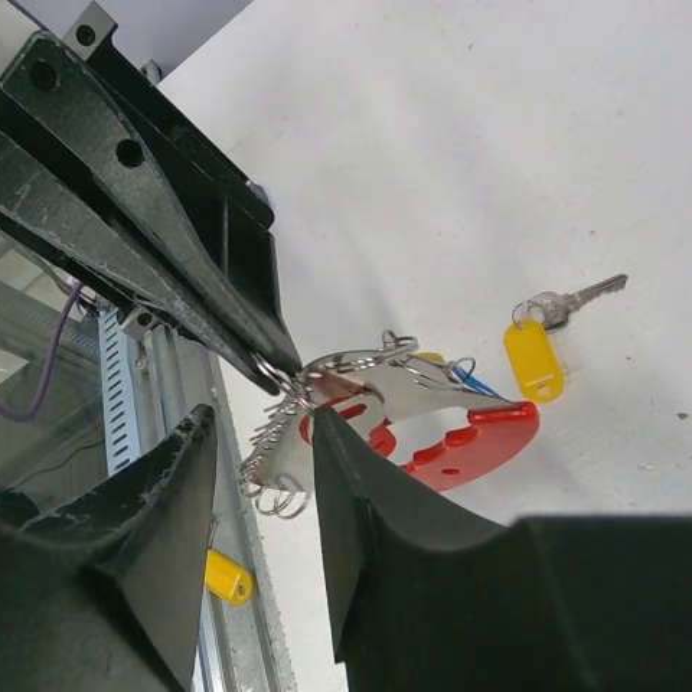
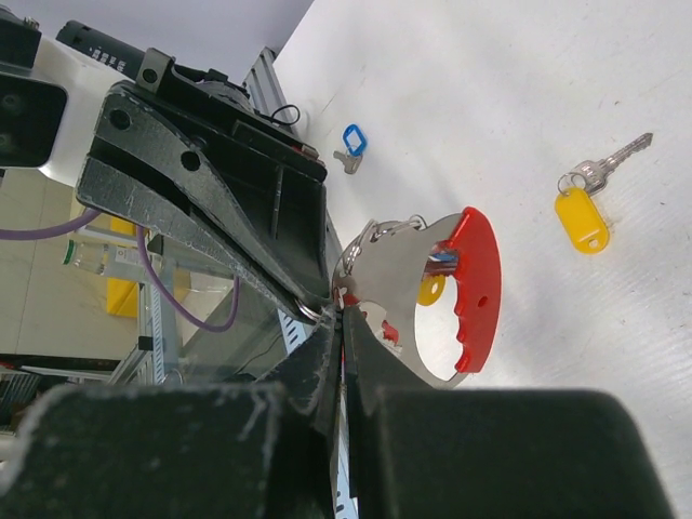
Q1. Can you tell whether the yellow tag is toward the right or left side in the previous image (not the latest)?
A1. right

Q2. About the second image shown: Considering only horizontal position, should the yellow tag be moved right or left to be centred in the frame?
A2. left

